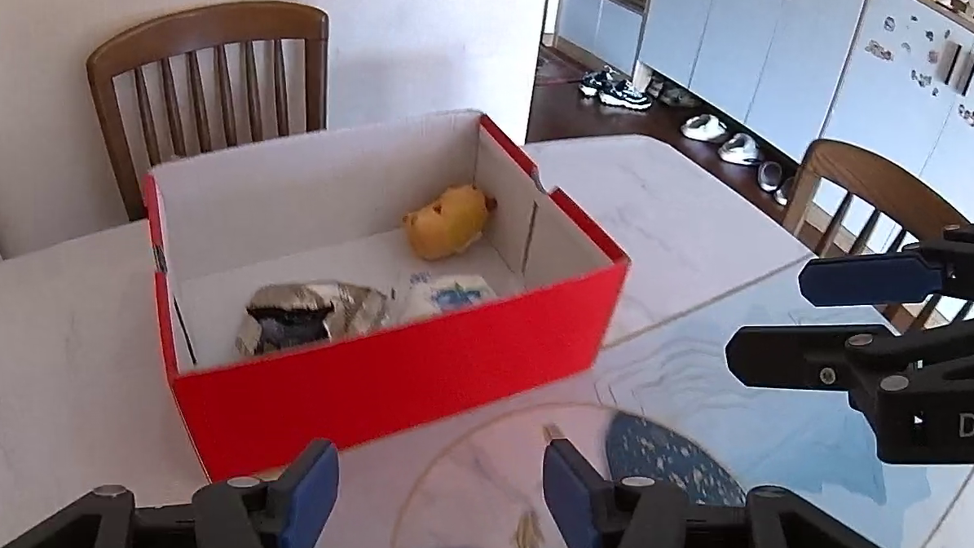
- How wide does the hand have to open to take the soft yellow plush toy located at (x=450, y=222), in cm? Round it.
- 5 centimetres.
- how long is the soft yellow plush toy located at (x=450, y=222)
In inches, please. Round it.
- 3 inches.
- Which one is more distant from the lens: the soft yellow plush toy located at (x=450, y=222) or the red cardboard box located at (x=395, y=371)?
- The soft yellow plush toy.
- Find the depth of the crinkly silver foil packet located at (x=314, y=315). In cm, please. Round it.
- 38 centimetres.
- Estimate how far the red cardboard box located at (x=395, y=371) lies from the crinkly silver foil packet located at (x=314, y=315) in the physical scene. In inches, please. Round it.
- 3 inches.
